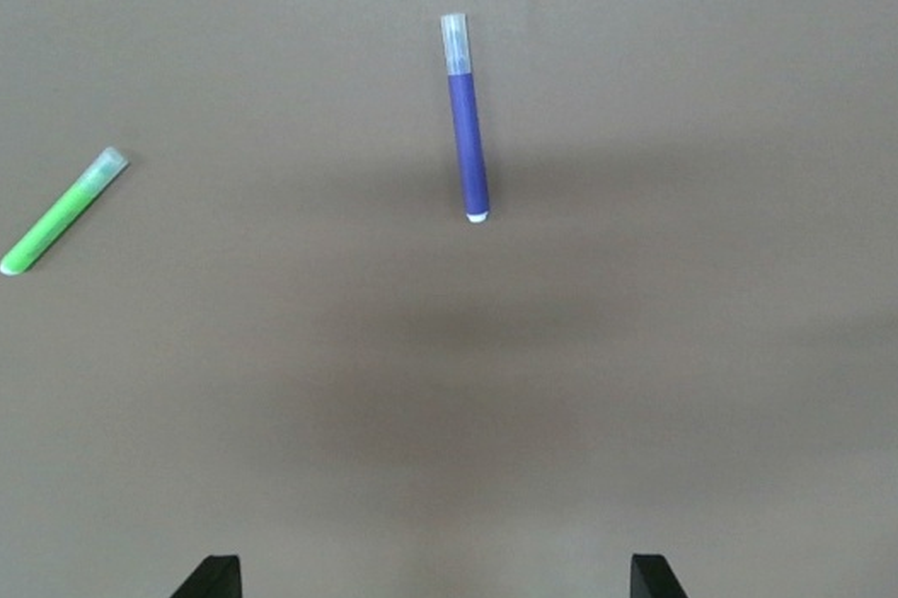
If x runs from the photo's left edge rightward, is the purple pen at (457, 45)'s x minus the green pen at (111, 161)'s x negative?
no
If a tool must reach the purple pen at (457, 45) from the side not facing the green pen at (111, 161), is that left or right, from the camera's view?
right
